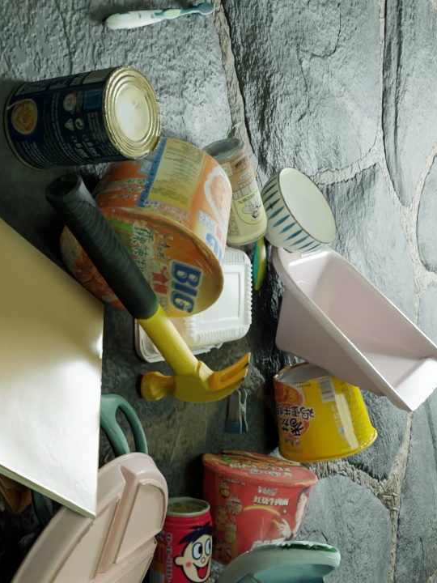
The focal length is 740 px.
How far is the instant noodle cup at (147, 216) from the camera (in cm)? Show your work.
Endpoints: (172, 138), (172, 317)
True size ≈ 16.7 cm
Size in the image = 317 − 138 = 179 px
Distance from the camera = focal length × true size / size in the image = 740 × 16.7 / 179 = 69.0 cm
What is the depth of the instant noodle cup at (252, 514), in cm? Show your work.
Endpoints: (203, 481), (317, 481)
True size ≈ 13.4 cm
Size in the image = 317 − 203 = 114 px
Distance from the camera = focal length × true size / size in the image = 740 × 13.4 / 114 = 87.0 cm
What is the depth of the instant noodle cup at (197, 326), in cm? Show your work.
Endpoints: (137, 354), (250, 261)
True size ≈ 16.3 cm
Size in the image = √((250 − 137)² + (354 − 261)²) = 146 px
Distance from the camera = focal length × true size / size in the image = 740 × 16.3 / 146 = 82.6 cm
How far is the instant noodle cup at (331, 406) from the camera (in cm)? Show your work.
Endpoints: (278, 433), (377, 433)
True size ≈ 13.7 cm
Size in the image = 377 − 278 = 99 px
Distance from the camera = focal length × true size / size in the image = 740 × 13.7 / 99 = 102.4 cm
